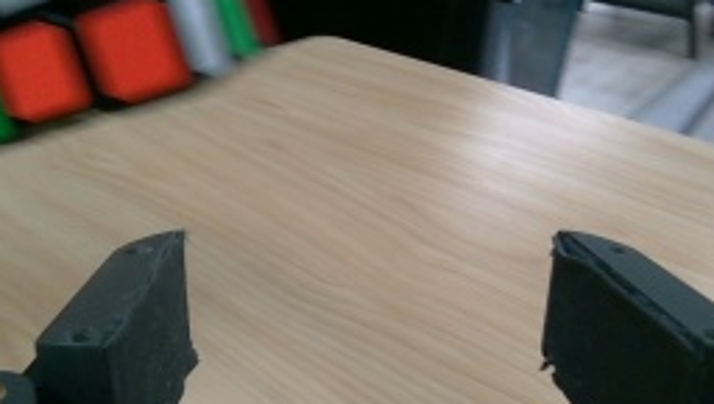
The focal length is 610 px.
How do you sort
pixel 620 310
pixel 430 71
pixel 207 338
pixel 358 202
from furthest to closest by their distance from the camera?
pixel 430 71 → pixel 358 202 → pixel 207 338 → pixel 620 310

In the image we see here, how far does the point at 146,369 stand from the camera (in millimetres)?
76

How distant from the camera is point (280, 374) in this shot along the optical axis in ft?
0.827

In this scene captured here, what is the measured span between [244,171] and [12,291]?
0.166 meters

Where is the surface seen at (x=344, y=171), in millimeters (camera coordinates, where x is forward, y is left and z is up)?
(416, 9, 20)

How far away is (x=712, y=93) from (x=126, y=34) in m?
1.886

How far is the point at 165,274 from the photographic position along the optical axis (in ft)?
0.281

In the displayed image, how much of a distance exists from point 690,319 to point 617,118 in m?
0.491

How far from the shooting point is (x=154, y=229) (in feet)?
1.116

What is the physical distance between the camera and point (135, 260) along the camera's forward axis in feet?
0.283

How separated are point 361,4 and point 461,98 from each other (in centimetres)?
104.4

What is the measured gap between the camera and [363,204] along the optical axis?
1.241 ft

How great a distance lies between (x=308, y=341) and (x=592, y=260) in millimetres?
196

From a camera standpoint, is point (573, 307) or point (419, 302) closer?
point (573, 307)

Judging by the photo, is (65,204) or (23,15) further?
(65,204)

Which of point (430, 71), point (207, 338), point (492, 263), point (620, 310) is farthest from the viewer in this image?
point (430, 71)

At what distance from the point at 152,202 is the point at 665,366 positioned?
338 millimetres

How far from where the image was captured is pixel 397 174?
1.370 ft

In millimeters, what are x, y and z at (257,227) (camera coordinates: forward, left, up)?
(350, 58, -15)

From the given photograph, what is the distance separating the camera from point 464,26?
58.52 inches

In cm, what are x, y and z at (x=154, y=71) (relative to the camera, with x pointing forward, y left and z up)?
(10.4, 3.5, 2.2)

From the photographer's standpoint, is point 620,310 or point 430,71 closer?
point 620,310

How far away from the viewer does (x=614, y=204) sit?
15.61 inches
